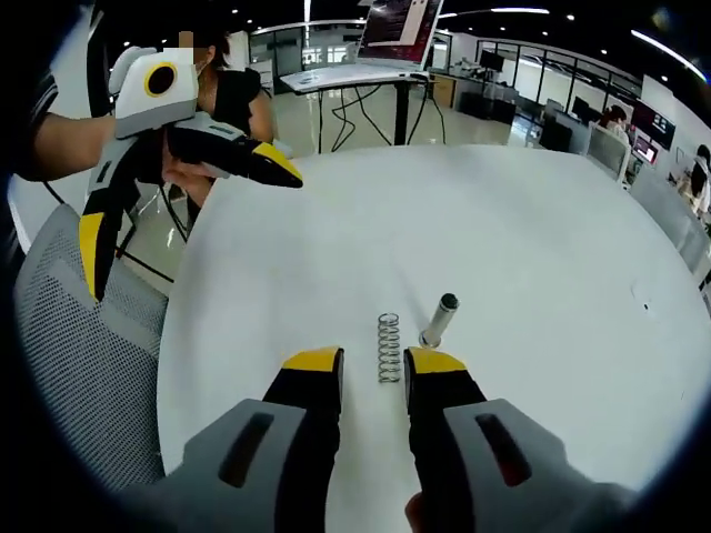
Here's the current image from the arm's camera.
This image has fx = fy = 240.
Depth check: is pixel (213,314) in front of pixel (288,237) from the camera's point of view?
Yep
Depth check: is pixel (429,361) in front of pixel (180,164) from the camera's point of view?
Yep
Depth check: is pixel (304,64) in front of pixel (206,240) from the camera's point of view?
Nope
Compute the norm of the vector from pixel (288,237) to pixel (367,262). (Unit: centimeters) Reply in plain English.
Just about 9.6 cm.
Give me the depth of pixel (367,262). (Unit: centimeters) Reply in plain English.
Looks like 22.7 cm.
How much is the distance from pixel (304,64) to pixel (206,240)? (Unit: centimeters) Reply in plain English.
The distance is about 524.8 cm.
